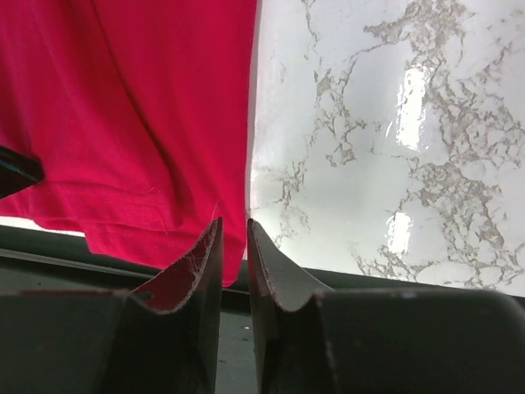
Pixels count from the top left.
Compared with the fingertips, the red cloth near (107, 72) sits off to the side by 6 centimetres to the left.
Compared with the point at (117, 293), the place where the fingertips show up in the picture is higher.
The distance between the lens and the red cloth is 18 centimetres.
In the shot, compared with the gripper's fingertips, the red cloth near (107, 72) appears higher.
